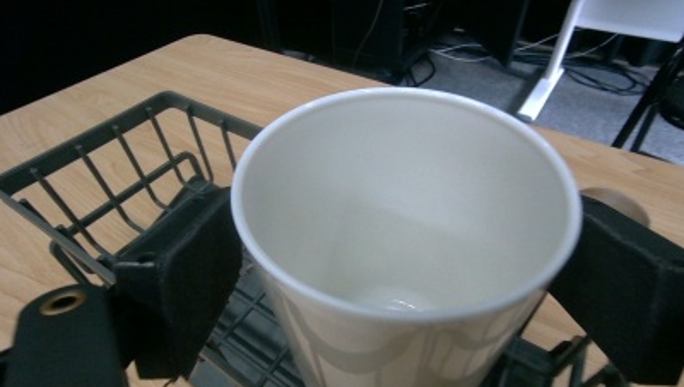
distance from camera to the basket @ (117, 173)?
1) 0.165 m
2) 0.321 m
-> 2
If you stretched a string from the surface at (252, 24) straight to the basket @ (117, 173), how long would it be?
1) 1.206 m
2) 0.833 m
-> 1
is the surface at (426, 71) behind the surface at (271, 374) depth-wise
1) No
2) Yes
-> 2
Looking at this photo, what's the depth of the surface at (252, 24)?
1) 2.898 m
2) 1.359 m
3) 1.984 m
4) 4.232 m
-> 2
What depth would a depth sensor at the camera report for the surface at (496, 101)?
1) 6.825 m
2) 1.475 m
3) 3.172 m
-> 2
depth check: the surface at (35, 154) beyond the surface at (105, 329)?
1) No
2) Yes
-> 2
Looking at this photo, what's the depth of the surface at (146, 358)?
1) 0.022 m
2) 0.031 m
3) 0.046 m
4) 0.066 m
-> 4
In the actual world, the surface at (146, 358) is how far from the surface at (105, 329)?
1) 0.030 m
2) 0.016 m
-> 2
